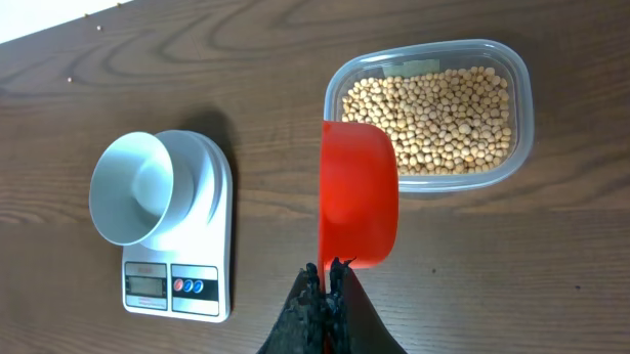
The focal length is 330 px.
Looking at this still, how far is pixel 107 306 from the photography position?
0.441 metres

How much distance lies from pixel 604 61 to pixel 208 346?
48.6 centimetres

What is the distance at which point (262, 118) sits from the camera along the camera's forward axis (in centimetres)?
40.1

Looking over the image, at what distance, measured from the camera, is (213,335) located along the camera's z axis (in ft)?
1.241

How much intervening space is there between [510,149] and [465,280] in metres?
0.126

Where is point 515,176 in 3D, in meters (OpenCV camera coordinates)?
(0.181, 0.000, 0.297)

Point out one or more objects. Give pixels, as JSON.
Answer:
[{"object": "red scoop", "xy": [358, 193]}, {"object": "clear tub", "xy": [519, 70]}]

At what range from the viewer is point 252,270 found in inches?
14.71

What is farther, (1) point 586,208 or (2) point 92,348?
(2) point 92,348

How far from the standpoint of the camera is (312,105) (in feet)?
1.247

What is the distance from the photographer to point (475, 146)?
0.853 feet

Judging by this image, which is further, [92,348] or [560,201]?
[92,348]

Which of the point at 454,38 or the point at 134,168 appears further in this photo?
the point at 134,168

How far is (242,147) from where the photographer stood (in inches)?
15.93

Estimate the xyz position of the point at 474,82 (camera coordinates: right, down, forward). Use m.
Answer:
(0.133, -0.079, 0.275)

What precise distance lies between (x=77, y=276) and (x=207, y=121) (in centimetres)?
29.5

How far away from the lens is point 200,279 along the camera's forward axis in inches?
14.71

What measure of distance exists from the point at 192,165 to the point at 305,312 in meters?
0.336
